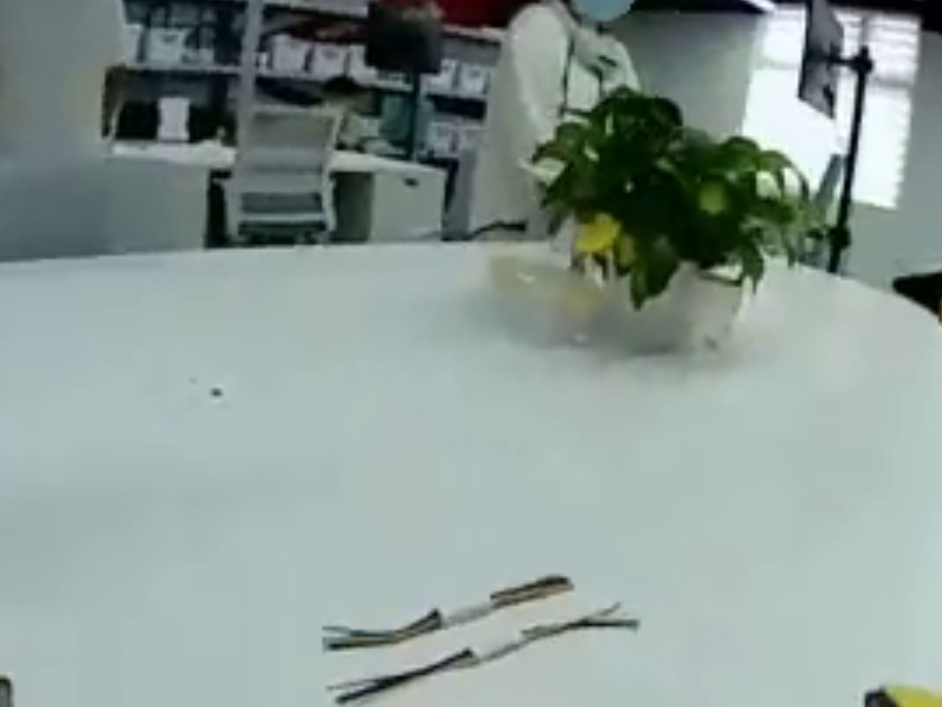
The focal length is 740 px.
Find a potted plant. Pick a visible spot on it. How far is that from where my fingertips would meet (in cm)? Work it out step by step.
Where the fingertips would meet: at (436, 637), depth ≈ 12.4 cm
Potted plant: at (677, 215), depth ≈ 85.8 cm
Ahead = object depth − fingertip depth = 85.8 − 12.4 = 73.4 cm
Right of the fingertips ≈ 27.7 cm
Down from the fingertips ≈ -21.8 cm
Distance = √(ahead² + right² + down²) = √(73.4² + 27.7² + (-21.8)²) = 81.4 cm
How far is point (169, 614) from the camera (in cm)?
36.6
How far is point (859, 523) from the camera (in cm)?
54.2
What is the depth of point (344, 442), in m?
0.60
